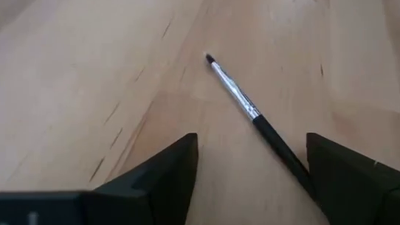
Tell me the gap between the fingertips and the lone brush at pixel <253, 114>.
1.7 centimeters
